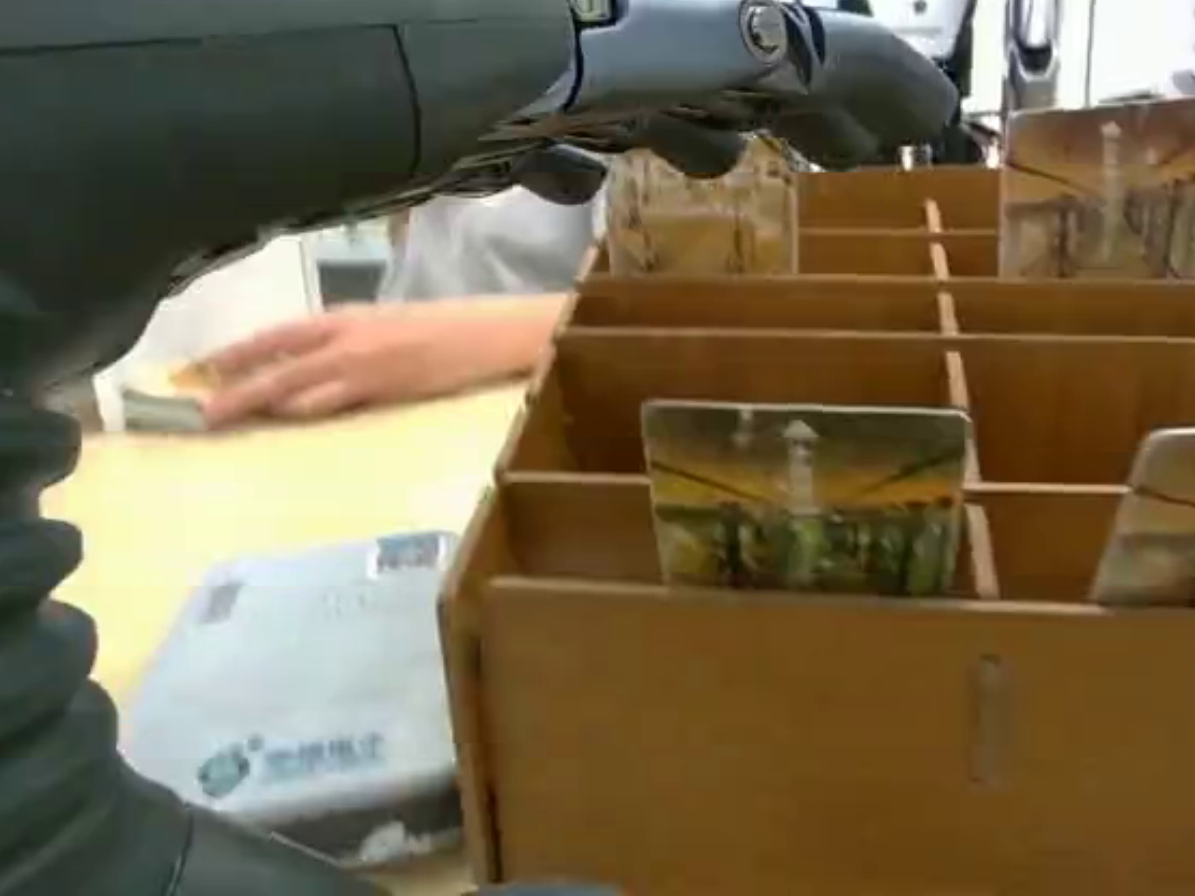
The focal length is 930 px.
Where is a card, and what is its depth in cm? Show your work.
Position in the image: (1109, 164)
Edges: (1111, 106), (1111, 276)
Apparent span = 276 - 106 = 170 px
Actual span ≈ 4.4 cm
Depth = focal length · actual span / apparent span = 930 · 4.4 / 170 = 24.1 cm
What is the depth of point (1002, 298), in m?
0.23
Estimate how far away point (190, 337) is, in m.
0.56
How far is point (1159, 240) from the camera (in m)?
0.24
